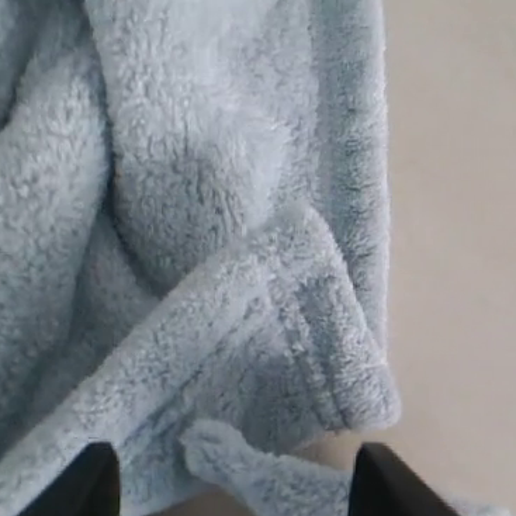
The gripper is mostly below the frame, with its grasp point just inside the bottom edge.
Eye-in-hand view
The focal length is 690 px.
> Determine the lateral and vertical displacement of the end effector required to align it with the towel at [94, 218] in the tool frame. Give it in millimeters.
It's 39 mm left and 29 mm up in the gripper's frame.
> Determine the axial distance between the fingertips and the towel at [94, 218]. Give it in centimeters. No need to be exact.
Around 8 cm to go.
